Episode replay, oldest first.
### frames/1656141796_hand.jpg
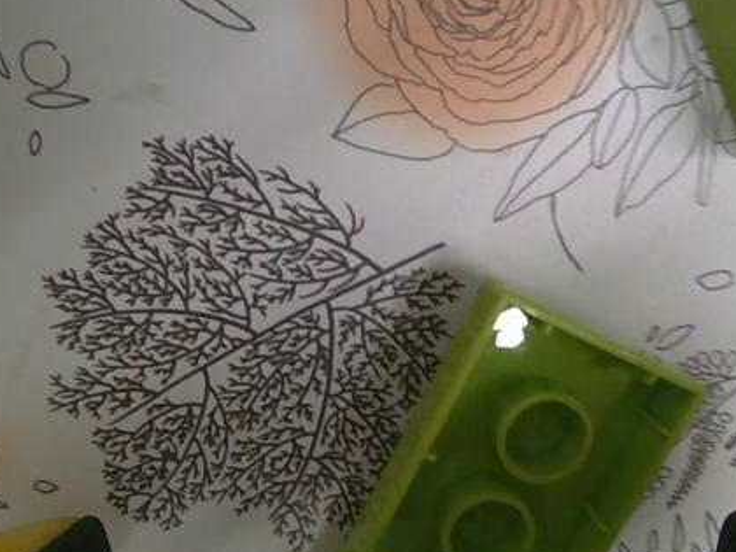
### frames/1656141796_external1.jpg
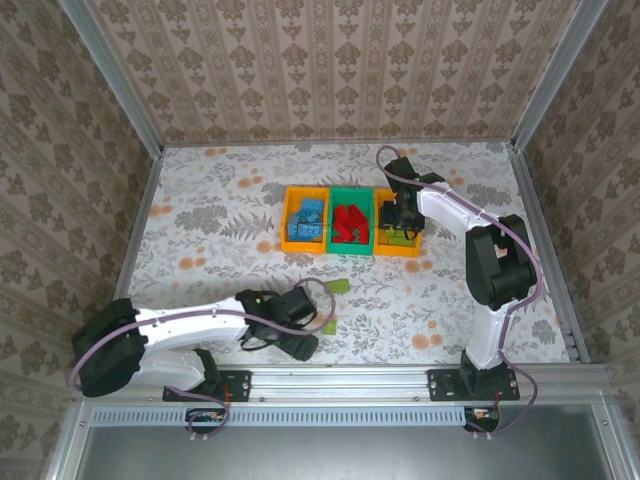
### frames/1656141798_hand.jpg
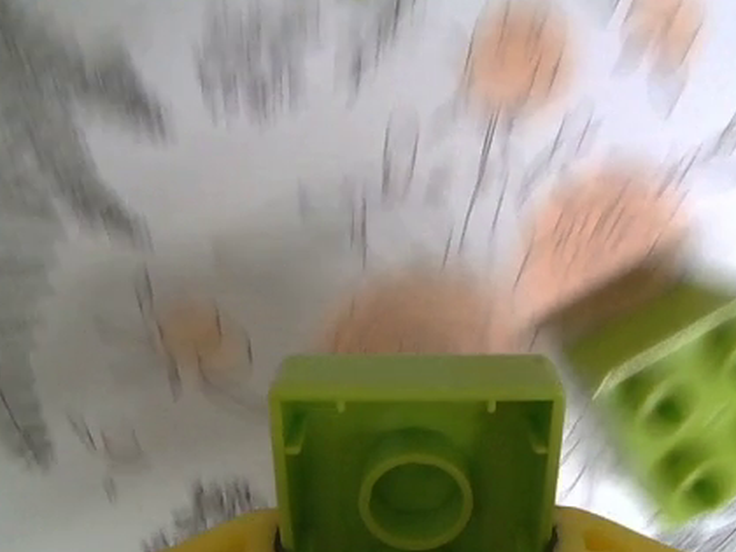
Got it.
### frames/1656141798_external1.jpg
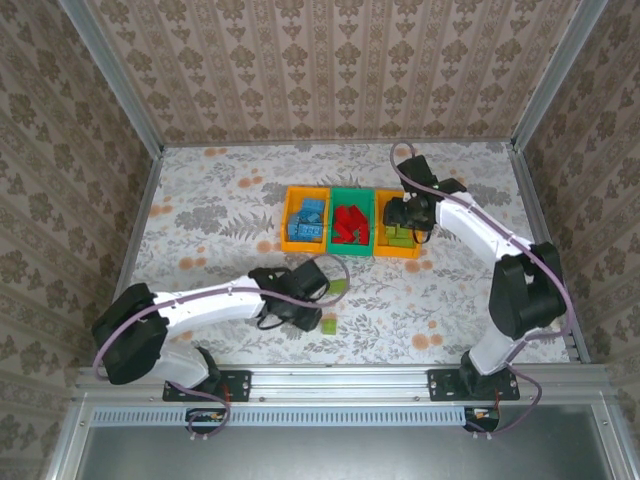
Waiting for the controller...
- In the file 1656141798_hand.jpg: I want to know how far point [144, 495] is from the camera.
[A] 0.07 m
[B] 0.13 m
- B
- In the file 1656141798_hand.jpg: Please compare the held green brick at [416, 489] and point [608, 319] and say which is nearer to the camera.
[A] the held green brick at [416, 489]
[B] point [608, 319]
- A
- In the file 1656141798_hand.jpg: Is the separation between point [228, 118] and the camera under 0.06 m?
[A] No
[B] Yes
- A
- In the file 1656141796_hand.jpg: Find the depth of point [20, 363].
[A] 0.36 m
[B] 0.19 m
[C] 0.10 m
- C
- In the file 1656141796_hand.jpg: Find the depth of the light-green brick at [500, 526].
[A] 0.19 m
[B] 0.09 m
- B
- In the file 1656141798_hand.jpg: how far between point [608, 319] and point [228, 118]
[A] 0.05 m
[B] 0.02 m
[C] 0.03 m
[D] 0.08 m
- D
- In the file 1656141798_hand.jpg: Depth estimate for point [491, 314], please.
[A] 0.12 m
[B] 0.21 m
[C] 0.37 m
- A
